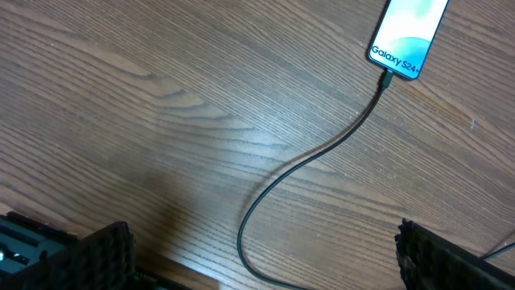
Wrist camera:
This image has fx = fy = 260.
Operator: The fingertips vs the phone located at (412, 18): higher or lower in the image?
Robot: Lower.
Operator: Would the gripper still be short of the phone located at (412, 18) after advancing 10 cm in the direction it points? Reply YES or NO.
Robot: YES.
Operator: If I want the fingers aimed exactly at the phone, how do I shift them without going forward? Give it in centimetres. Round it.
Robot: Right by 20 cm and up by 7 cm.
